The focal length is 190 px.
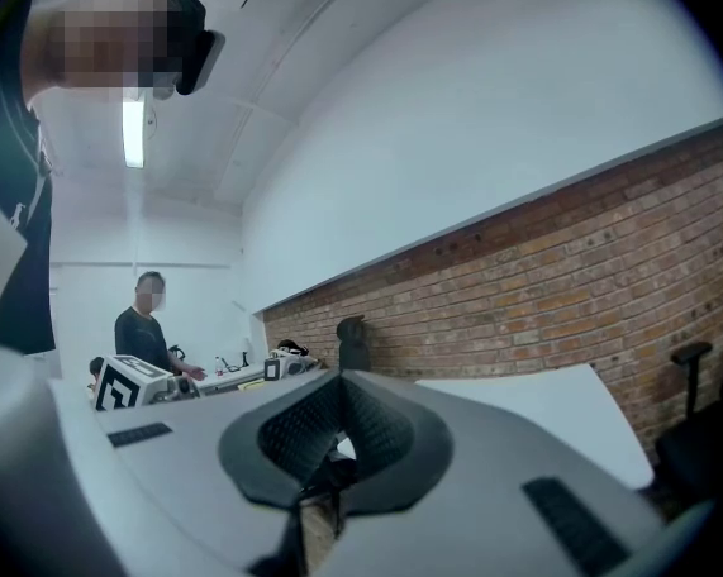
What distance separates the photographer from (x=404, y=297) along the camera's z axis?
1020 millimetres

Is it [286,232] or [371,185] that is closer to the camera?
[371,185]

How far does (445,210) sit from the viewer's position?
728 mm

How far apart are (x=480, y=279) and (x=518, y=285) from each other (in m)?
0.16

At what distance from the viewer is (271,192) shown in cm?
175.5

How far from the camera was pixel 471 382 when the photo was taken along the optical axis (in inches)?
29.81

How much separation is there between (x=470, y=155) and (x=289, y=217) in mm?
1378

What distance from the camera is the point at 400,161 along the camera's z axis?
2.756ft

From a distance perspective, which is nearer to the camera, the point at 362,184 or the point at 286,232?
the point at 362,184

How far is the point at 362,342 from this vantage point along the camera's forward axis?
1.09m

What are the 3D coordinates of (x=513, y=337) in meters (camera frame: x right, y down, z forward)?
(0.635, 0.208, 0.684)

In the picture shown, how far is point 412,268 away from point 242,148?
2152 mm

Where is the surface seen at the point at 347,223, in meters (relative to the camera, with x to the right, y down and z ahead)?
(-0.080, -0.381, 1.079)

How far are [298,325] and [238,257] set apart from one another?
4.576ft

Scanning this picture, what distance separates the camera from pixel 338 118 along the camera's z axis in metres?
1.10

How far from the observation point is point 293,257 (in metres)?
1.47

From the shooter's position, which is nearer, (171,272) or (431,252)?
(431,252)
